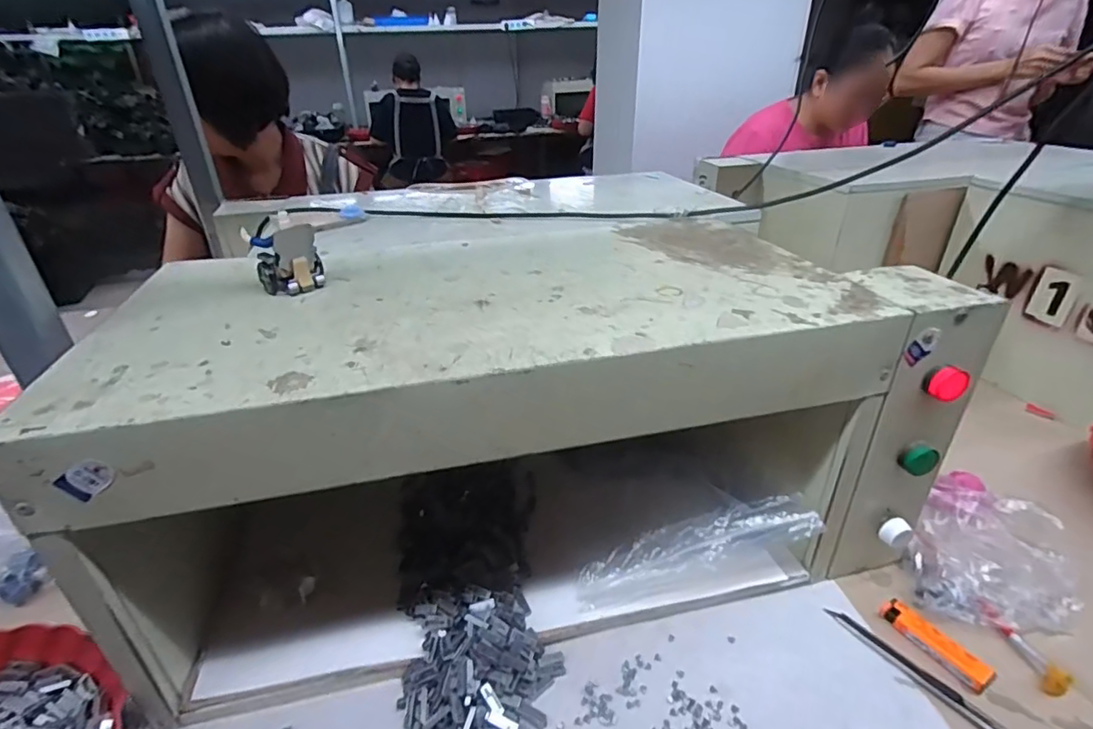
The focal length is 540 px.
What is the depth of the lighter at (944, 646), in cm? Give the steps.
Endpoints: (885, 602), (989, 685)
Real size: about 11.3 cm
Size in the image = sqrt((989 - 885)^2 + (685 - 602)^2) = 133 px
Depth = focal length * real size / size in the image = 540 * 11.3 / 133 = 45.9 cm
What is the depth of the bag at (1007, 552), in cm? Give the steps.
Endpoints: (912, 568), (1073, 568)
Real size: about 14.6 cm
Size in the image = 1073 - 912 = 161 px
Depth = focal length * real size / size in the image = 540 * 14.6 / 161 = 49.0 cm
